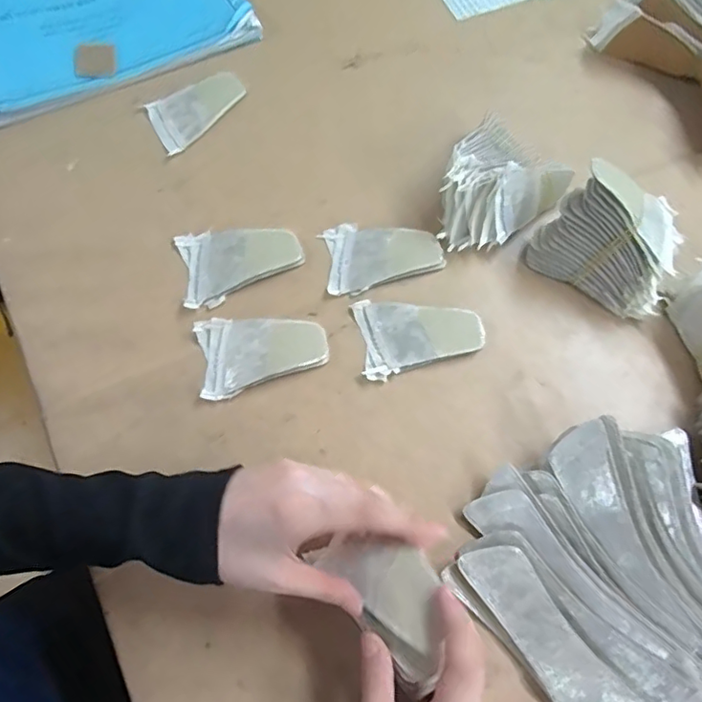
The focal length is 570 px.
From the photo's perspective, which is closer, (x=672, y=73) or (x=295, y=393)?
(x=295, y=393)

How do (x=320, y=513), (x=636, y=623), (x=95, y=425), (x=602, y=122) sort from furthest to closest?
(x=602, y=122), (x=95, y=425), (x=636, y=623), (x=320, y=513)

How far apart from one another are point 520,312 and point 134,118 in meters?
0.376

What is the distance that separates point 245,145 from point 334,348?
0.673 feet

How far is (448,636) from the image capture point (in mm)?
309

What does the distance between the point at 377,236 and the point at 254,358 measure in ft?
0.474

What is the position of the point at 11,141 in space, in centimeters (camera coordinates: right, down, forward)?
(-29.0, -17.9, 48.5)

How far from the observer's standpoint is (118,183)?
1.572 feet

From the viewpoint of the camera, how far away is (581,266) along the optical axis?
44.5 centimetres

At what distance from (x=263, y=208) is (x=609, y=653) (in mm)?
406

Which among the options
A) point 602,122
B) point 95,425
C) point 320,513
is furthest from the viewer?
point 602,122

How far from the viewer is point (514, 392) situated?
43.6 cm

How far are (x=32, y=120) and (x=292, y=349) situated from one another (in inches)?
12.33

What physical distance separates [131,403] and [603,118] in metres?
0.483

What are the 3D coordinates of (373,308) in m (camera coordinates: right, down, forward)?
(0.018, -0.034, 0.447)

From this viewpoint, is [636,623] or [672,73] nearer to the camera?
[636,623]

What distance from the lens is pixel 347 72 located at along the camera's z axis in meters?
0.540

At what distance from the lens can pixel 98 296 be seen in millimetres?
448

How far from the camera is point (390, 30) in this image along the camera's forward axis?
55.5 centimetres

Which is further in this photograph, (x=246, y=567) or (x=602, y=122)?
(x=602, y=122)

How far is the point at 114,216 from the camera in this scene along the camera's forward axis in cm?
47.1

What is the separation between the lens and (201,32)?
1.735 ft

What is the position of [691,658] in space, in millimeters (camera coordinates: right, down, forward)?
(199, 180, 333)
